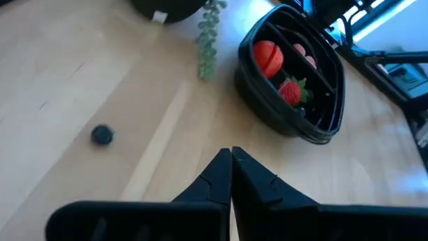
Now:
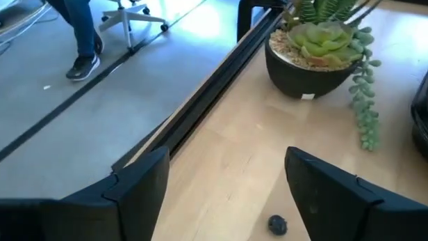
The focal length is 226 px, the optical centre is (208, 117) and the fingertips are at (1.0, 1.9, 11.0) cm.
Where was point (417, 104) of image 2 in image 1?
[243, 45]
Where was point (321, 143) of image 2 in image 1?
[165, 66]
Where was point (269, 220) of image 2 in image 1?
[92, 130]
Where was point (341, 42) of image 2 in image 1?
out of view
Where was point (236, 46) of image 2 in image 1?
out of view
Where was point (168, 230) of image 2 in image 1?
out of view
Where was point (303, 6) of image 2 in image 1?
out of view
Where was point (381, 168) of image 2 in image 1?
[209, 96]
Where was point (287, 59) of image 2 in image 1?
out of view
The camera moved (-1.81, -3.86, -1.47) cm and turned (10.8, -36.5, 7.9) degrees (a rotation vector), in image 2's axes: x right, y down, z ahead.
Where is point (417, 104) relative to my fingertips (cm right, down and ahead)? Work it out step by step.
In image 1: (243, 45)
Lens distortion: small
Without the rotation = (243, 45) rotated by (-10.8, 36.5, -7.9) degrees = (415, 56)
Disparity in y = 56 − 104 = -48 px
Pixels from centre = 56 − 117 = -61 px
Depth = (focal length × move down − pixels from centre × move ahead) / disparity = (226 × (-3.86) − (-61) × (-1.47)) / (-48) = (-872.36 − 89.67) / (-48) = -962.03 / (-48) = 20.0 cm
Right of the camera ≈ 18.8 cm
Down from the camera ≈ -1.2 cm
From the fingertips = (right, down, depth) − fingertips = (18.8, -1.2, 20.0) − (1.0, 1.9, 11.0) = (17.8, -3.1, 9.0) cm
If I closed now, would that point be between the fingertips? no
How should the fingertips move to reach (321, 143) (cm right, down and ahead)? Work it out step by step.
In image 1: (165, 66)
Lens distortion: small
Without the rotation = (165, 66) rotated by (-10.8, 36.5, -7.9) degrees = (312, 104)
Disparity in y = 104 − 143 = -39 px
Pixels from centre = 104 − 117 = -13 px
Depth = (focal length × move down − pixels from centre × move ahead) / disparity = (226 × (-3.86) − (-13) × (-1.47)) / (-39) = (-872.36 − 19.11) / (-39) = -891.47 / (-39) = 22.9 cm
Right of the camera = (x − centre x) × depth / focal length = (321 − 208) × 22.9 / 226 = 11.4 cm
Down from the camera = (y − centre y) × depth / focal length = (143 − 117) × 22.9 / 226 = 2.6 cm
From the fingertips = (right, down, depth) − fingertips = (11.4, 2.6, 22.9) − (1.0, 1.9, 11.0) = (10.4, 0.7, 11.9) cm
If I closed now, would that point be between the fingertips? no
